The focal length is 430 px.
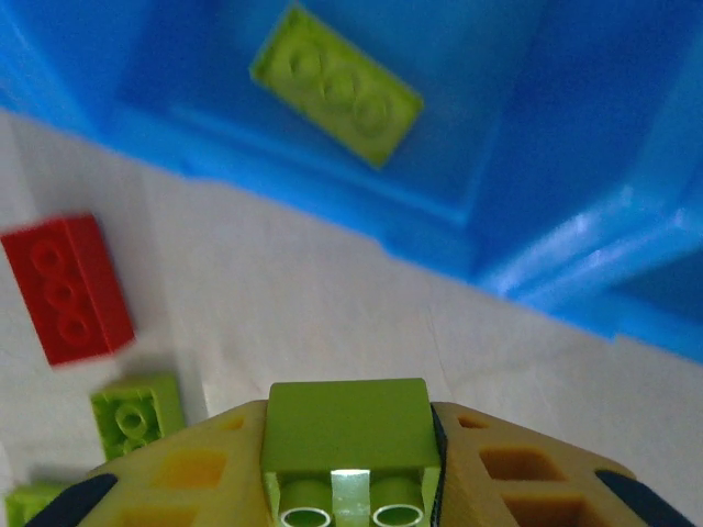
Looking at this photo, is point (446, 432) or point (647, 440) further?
point (647, 440)

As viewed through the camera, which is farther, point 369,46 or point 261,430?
point 369,46

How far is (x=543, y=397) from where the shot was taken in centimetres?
20.7

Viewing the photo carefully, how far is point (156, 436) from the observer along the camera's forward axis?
0.662 ft

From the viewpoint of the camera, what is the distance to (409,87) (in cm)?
17.9

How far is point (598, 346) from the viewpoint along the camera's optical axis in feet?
0.658

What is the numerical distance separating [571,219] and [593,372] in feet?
0.428

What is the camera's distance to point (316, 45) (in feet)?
0.561

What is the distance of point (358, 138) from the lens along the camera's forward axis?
17.6cm

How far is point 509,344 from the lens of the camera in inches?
7.97

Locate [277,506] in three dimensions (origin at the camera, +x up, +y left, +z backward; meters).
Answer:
(-0.041, 0.012, -0.073)

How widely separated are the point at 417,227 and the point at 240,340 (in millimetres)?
113

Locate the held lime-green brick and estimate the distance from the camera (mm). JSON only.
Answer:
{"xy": [348, 437], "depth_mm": 77}

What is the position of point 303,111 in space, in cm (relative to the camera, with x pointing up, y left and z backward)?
(6.3, 1.7, -17.6)

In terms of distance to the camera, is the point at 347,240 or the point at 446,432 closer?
the point at 446,432

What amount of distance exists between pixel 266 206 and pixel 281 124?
0.121 feet

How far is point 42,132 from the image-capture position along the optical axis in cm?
19.5

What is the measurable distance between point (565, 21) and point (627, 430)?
0.611 feet
